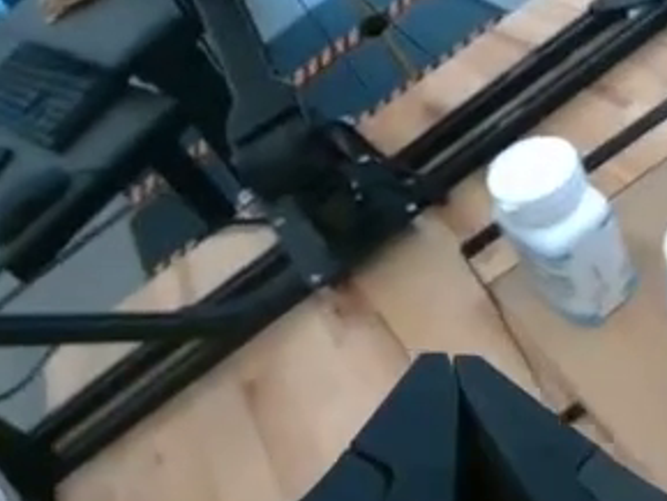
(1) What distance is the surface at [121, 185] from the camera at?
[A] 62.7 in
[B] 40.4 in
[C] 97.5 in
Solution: B
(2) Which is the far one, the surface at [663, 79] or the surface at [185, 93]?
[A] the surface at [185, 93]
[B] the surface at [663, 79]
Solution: A
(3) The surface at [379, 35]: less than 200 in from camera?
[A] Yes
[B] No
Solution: A
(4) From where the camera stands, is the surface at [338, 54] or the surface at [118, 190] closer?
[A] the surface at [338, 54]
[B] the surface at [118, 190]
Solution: B
